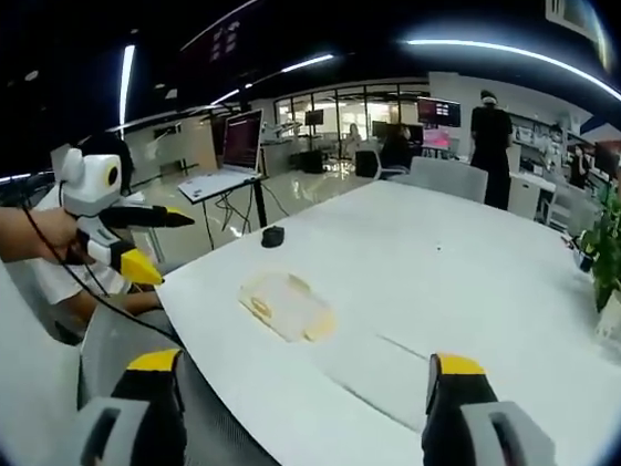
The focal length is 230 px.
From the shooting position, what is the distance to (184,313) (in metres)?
0.40

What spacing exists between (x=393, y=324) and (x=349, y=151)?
5416 mm

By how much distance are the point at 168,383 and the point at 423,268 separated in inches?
21.25

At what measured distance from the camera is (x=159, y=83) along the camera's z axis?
3357mm

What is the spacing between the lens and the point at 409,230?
0.67 metres

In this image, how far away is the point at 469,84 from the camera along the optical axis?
3.17 m

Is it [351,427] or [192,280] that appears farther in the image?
[192,280]

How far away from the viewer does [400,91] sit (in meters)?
4.50

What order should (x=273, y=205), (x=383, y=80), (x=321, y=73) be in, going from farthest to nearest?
(x=321, y=73) > (x=383, y=80) > (x=273, y=205)

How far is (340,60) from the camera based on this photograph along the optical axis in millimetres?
4396

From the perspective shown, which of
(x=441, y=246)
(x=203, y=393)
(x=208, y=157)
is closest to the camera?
(x=203, y=393)

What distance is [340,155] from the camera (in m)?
5.38

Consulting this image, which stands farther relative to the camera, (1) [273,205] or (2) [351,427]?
(1) [273,205]

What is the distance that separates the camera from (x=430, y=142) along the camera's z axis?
2651 millimetres

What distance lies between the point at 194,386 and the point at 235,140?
2.914 ft

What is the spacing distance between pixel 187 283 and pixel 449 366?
1.804 ft

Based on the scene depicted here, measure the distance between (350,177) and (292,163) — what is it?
1615 millimetres

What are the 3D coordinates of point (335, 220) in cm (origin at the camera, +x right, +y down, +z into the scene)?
(8.5, -4.0, 77.3)

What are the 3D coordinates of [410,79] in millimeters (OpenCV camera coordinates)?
(2340, -3607, 4221)

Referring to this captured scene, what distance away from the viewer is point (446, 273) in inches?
18.47

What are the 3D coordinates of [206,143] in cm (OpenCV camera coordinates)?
(-277.0, -243.9, 550.7)

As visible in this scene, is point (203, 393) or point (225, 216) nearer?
point (203, 393)

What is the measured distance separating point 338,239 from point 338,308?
267mm
